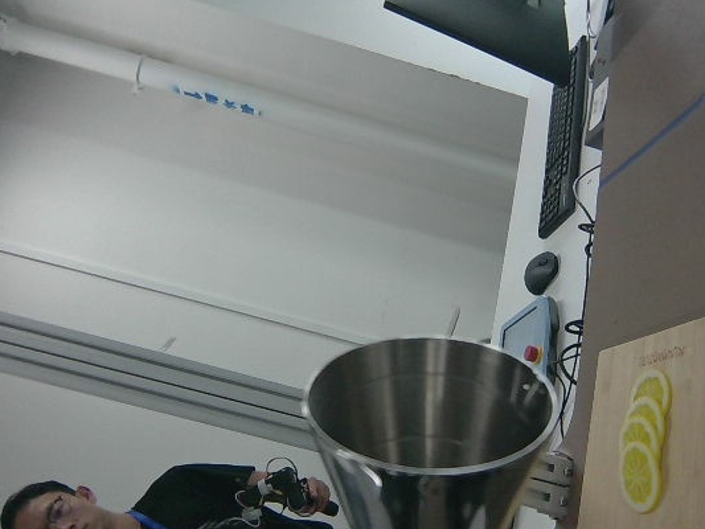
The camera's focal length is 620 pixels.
Okay, how far behind the spot at pixel (593, 329) does the spot at pixel (552, 284) sit?
=> 0.43 m
If I'm looking through this camera, how far away is the spot at pixel (525, 240)?
=> 1.41 m
which of the spot at pixel (343, 35) and the spot at pixel (658, 427) does the camera see from farther away
=> the spot at pixel (343, 35)
How far does the spot at pixel (525, 240) sit from the spot at pixel (658, 427)?
=> 0.91 m
